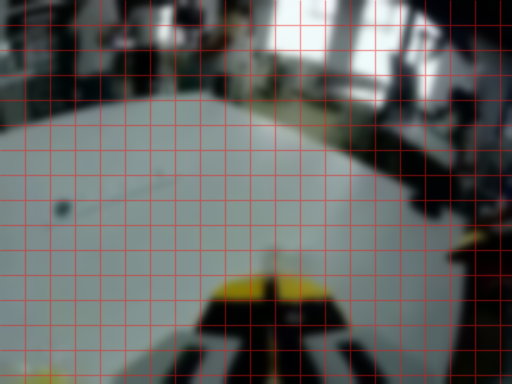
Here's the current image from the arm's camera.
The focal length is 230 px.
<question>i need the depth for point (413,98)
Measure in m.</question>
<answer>roughly 0.723 m</answer>
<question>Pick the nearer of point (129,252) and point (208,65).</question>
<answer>point (129,252)</answer>
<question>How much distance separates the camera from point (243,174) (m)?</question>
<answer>roughly 0.491 m</answer>
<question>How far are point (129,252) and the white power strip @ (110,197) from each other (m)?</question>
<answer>roughly 0.137 m</answer>
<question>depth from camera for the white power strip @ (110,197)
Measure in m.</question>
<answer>roughly 0.362 m</answer>
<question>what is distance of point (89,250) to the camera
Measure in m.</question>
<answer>roughly 0.266 m</answer>
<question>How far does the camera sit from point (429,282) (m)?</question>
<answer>roughly 0.293 m</answer>
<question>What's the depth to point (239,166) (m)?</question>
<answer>roughly 0.519 m</answer>
